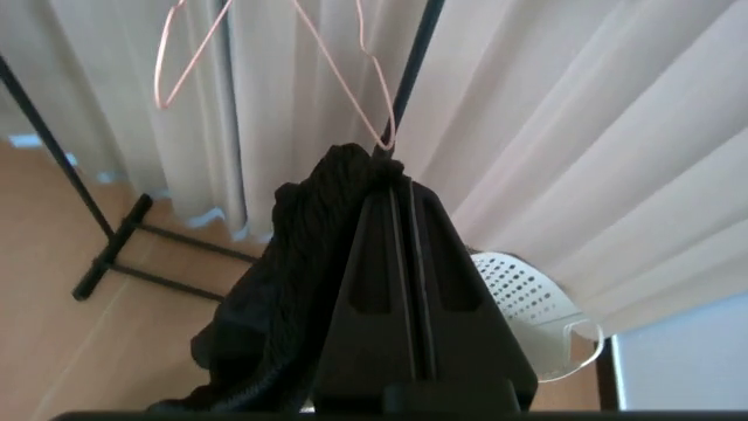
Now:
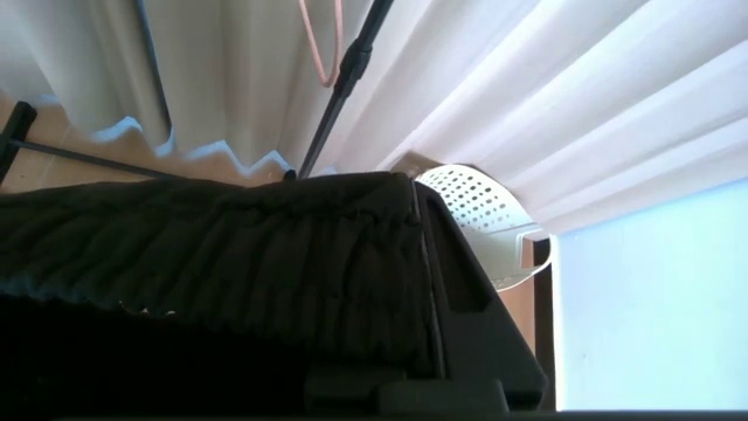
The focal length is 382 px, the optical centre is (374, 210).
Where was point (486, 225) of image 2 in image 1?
[533, 316]
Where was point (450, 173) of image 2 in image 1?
[491, 261]
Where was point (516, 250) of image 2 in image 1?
[564, 342]
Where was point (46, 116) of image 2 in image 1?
[157, 206]
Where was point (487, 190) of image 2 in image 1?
[531, 279]
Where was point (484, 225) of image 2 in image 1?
[531, 316]
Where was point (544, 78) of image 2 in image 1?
[562, 170]
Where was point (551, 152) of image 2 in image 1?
[586, 240]
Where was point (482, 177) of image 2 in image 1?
[524, 266]
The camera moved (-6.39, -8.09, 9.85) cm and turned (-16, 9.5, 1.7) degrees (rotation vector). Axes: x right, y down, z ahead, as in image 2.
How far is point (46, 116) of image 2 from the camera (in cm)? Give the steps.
Same point in image 1: (157, 206)
Lens distortion: too large to triangulate
Depth by eye ~ 110.0 cm
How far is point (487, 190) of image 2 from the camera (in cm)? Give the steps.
Same point in image 1: (531, 279)
Lens distortion: small
With the camera's turn undone = (531, 279) rotated by (16, -9.5, -1.7) degrees = (460, 167)
Disparity in x = 460 - 487 = -27 px
Pixels from centre = 460 - 374 = 86 px
Depth = (focal length * move right - pixels from centre * move ahead) / disparity = (382 * (-6.39) - 86 * 9.85) / (-27) = (-2440.98 - 847.1) / (-27) = -3288.08 / (-27) = 121.8 cm
